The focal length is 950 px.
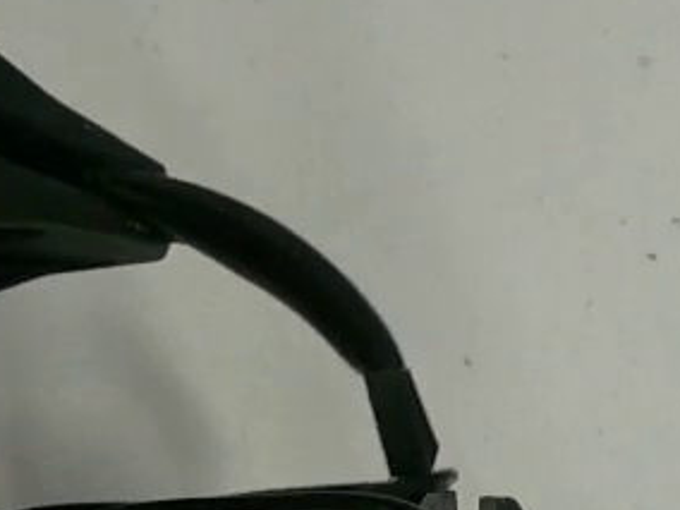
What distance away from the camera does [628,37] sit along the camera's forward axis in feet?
1.666

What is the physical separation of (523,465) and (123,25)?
271 millimetres

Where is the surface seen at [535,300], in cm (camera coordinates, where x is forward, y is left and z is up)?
(46.2, -9.7, -2.2)

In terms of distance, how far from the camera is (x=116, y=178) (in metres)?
0.224

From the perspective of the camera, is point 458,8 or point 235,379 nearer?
point 235,379

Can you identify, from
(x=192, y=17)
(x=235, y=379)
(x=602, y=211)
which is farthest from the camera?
(x=602, y=211)

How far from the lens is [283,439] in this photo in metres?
0.419

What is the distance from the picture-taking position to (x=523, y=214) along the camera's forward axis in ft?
1.543

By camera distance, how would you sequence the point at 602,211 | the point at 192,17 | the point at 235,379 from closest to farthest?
the point at 235,379
the point at 192,17
the point at 602,211

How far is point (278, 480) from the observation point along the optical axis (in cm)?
41.5

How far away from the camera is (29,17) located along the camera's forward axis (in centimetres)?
43.3

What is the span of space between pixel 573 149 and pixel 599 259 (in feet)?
0.193

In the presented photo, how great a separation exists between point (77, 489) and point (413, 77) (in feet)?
0.801

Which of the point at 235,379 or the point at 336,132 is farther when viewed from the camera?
the point at 336,132

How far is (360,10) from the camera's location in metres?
0.472

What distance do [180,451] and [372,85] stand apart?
0.193 m

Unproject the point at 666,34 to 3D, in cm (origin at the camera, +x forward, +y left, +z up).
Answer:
(51.5, -18.0, 12.2)

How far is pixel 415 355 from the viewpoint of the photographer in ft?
1.450

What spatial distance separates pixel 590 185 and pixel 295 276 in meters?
0.299

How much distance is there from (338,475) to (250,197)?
0.431ft

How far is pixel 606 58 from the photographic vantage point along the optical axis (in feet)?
1.645

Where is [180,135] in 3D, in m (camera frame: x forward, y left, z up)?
(0.438, 0.069, 0.052)
